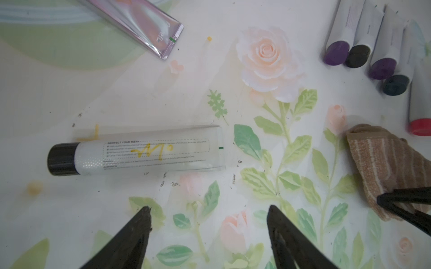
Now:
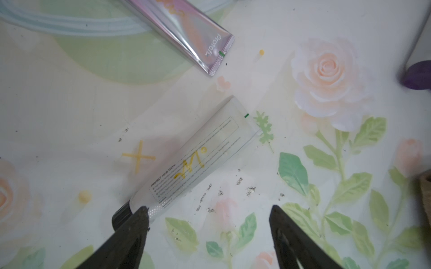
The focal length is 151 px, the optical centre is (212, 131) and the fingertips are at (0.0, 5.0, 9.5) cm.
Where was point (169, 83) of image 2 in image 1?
[122, 68]
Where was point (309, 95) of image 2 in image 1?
[254, 73]
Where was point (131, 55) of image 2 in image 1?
[81, 43]
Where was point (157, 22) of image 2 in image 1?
[108, 11]
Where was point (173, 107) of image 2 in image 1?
[128, 90]
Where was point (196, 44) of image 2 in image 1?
[147, 31]
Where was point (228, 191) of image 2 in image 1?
[190, 164]
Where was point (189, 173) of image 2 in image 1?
[150, 152]
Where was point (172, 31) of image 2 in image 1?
[122, 20]
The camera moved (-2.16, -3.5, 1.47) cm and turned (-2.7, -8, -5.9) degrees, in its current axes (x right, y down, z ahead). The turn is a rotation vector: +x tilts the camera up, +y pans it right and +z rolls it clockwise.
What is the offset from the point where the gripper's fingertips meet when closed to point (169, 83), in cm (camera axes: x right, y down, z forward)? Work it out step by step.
In image 1: (122, 68)
Lens distortion: small
With the camera's turn undone = (122, 68) rotated by (2.7, 8, 5.9) degrees = (154, 56)
Parallax in y = 56 - 83 = -27 px
Pixels from centre = 56 - 131 = -75 px
Depth = (focal length × move down - pixels from centre × move ahead) / parallax = (151 × (-3.5) - (-75) × 1.47) / (-27) = (-528.5 - (-110.25)) / (-27) = -418.25 / (-27) = 15.5 cm
Right of the camera ≈ -4.3 cm
Down from the camera ≈ -4.6 cm
From the fingertips = (right, down, depth) - fingertips = (-4.3, -4.6, 15.5) - (0.0, 5.0, 9.5) = (-4.3, -9.6, 6.0) cm
Between the fingers? no
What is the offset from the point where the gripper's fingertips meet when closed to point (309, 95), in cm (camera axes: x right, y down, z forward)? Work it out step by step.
In image 1: (254, 73)
Lens distortion: small, but non-square pixels can throw off triangulation
Estimated depth ≈ 17.6 cm
Right of the camera ≈ 11.4 cm
Down from the camera ≈ -3.9 cm
From the fingertips = (right, down, depth) - fingertips = (11.4, -3.9, 17.6) - (0.0, 5.0, 9.5) = (11.4, -8.9, 8.1) cm
Between the fingers? no
